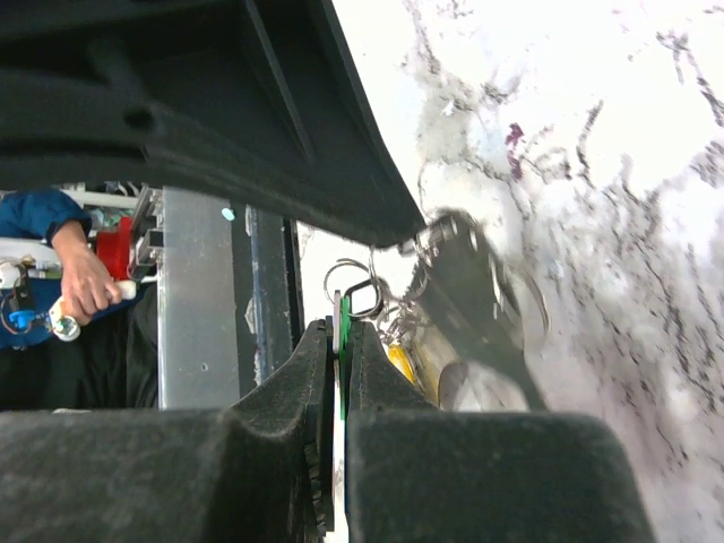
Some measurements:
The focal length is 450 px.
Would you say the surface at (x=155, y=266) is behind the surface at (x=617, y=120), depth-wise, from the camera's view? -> yes
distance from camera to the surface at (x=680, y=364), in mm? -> 135 millimetres
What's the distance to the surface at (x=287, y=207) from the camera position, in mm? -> 135 millimetres
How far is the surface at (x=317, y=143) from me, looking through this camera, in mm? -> 129 millimetres
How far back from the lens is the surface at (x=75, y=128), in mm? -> 106 millimetres
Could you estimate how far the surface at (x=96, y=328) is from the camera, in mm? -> 1099 millimetres
